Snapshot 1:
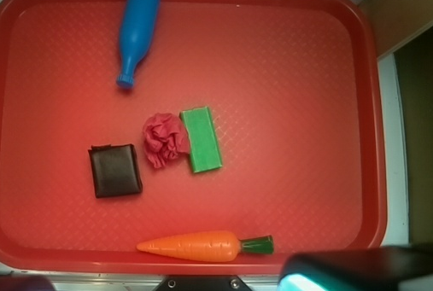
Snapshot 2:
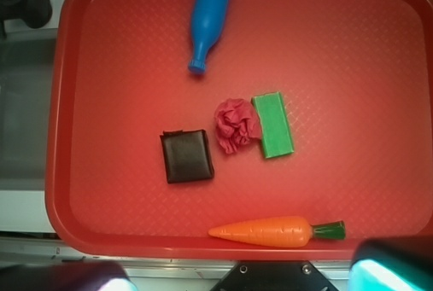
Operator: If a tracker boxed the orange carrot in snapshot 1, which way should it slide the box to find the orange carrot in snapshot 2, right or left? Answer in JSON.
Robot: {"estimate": "right"}
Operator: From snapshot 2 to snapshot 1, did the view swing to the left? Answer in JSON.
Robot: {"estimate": "no"}
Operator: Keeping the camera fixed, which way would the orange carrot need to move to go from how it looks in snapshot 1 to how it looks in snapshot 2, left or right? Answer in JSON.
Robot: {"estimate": "right"}
